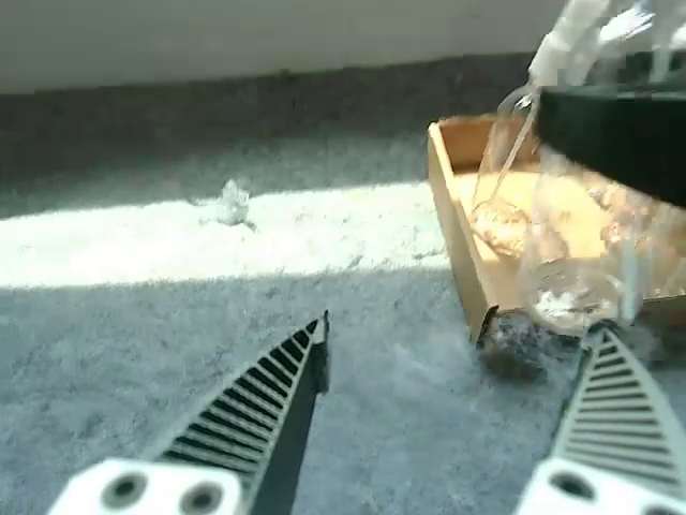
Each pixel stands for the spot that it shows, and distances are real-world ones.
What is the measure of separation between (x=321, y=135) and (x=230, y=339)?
0.620 feet

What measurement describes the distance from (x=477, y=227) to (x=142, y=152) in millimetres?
270

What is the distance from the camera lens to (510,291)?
300 mm

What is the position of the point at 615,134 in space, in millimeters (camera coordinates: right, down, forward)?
(59, -27, 105)

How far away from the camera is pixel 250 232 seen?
1.113 feet

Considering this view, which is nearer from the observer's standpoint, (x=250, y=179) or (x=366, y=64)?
(x=250, y=179)

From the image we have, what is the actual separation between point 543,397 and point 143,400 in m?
0.219

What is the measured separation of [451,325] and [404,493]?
0.319ft

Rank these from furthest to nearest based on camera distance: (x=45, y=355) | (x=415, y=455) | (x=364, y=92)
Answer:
(x=364, y=92) → (x=45, y=355) → (x=415, y=455)

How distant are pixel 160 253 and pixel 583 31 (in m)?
0.279

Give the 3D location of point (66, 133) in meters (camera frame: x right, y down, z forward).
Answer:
(-0.233, -0.105, 0.412)

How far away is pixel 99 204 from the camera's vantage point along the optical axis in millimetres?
362

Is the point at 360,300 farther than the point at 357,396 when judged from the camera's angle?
Yes

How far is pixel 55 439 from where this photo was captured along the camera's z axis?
0.259 meters

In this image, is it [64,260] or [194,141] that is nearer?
[64,260]

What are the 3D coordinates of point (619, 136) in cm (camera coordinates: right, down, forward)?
(5.9, -2.6, 10.4)

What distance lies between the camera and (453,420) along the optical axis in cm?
25.5

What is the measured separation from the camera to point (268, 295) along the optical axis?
307mm

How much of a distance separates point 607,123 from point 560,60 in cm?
14.7

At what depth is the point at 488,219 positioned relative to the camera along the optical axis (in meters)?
0.334

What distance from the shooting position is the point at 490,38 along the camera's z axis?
1.433ft

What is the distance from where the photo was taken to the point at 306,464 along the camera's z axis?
24.5 centimetres

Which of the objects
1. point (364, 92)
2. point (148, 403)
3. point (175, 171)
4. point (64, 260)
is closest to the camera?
point (148, 403)
